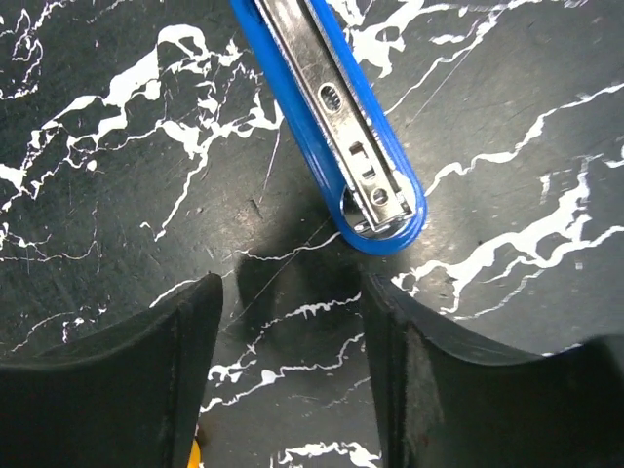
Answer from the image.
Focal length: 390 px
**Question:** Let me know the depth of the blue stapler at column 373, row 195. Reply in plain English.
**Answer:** Estimated at 13.3 centimetres.

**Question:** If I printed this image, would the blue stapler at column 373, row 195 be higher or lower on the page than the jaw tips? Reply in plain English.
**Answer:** The blue stapler at column 373, row 195 is higher in the image.

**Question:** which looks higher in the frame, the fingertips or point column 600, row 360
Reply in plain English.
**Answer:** In the frame, the fingertips appear higher than point column 600, row 360.

